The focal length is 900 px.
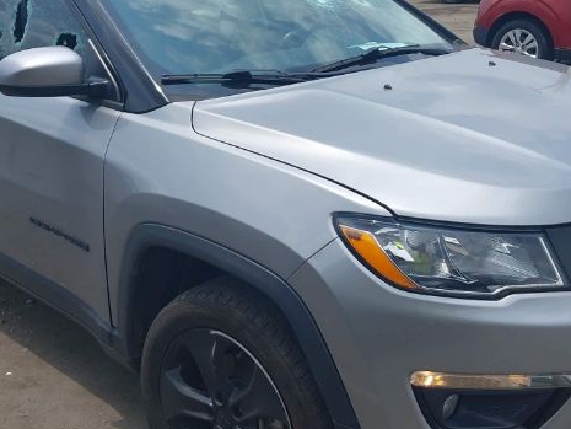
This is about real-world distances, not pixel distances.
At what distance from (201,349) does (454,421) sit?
81 cm

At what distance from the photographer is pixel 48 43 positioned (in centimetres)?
338

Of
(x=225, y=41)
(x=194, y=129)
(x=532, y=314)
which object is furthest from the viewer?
(x=225, y=41)

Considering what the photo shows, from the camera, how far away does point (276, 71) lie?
3.12 metres

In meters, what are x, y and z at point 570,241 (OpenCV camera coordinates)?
(0.70, 0.06, 2.23)

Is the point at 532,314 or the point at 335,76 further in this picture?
the point at 335,76

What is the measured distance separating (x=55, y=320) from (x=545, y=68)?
101 inches

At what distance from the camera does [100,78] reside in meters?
3.02

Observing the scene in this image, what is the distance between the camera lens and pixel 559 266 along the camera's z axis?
7.25 feet

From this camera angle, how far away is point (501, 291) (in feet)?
7.15

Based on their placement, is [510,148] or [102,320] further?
[102,320]

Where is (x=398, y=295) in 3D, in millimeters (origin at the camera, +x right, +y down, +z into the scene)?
(271, 193, 2198)

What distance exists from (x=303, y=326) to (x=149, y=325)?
2.84 ft

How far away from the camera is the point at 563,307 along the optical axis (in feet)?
7.12

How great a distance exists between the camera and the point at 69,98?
3.16 metres

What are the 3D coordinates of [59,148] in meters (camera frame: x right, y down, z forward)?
(-0.79, -0.23, 3.16)

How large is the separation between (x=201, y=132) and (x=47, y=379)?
1.67 meters

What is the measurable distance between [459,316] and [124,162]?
4.03ft

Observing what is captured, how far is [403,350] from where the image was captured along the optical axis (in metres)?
2.21

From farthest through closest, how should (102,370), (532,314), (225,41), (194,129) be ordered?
1. (102,370)
2. (225,41)
3. (194,129)
4. (532,314)

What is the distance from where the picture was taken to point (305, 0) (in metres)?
3.61

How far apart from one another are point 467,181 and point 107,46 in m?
1.39

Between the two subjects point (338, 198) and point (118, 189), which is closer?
point (338, 198)
